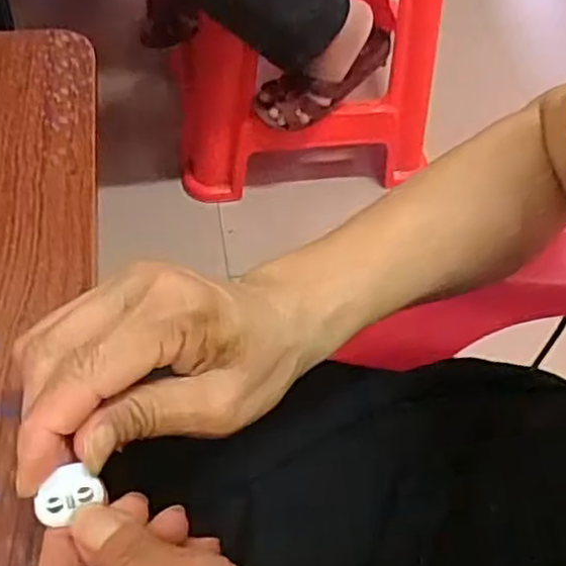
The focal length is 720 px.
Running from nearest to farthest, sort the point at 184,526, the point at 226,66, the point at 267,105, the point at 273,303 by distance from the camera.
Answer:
the point at 184,526 < the point at 273,303 < the point at 267,105 < the point at 226,66

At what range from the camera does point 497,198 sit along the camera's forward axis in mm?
375

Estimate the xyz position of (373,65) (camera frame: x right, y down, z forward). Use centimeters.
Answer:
(12.5, -29.9, 99.9)

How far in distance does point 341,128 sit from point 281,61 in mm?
153

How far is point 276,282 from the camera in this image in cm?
31.7

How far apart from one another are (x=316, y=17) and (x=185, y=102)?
0.317m

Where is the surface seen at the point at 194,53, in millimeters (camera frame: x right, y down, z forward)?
(-134, -347, 1096)

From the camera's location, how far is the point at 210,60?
109.8 cm

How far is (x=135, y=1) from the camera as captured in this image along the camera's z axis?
1.438 metres

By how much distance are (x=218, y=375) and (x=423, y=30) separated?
0.869m

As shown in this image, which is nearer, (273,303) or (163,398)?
(163,398)

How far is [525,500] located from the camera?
0.365 m

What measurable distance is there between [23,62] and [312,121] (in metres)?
0.600

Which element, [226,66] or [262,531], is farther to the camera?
[226,66]

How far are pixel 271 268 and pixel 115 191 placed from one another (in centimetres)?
77.7

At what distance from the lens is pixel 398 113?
106.9 cm

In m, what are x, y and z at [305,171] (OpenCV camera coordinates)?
(0.037, -0.180, 1.168)

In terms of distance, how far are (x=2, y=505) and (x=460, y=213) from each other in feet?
0.825

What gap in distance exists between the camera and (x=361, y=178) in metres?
1.154

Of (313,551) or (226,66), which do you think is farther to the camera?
(226,66)

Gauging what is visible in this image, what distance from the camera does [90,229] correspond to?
380 millimetres

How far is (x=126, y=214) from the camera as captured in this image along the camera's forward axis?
3.441 ft

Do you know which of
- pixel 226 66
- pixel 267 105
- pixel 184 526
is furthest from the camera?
pixel 226 66
